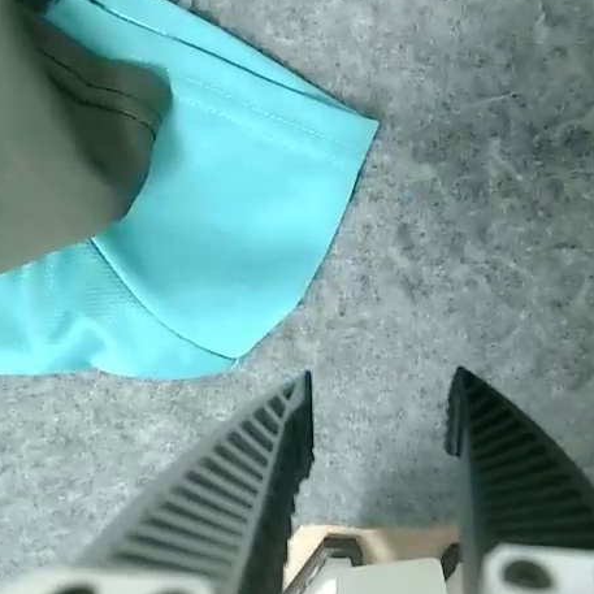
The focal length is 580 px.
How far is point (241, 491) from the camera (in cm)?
9.1
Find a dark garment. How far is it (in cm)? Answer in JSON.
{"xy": [29, 129], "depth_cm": 16.5}
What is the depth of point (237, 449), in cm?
10.2
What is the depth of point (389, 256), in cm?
21.6
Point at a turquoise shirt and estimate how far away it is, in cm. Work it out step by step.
Pixel: (225, 206)
Endpoints: (107, 371), (225, 31)
Apparent size = sqrt((225 - 107)^2 + (371 - 31)^2) = 360 px
Physical size ≈ 12.4 cm
Distance = focal length * physical size / apparent size = 580 * 12.4 / 360 = 20.0 cm
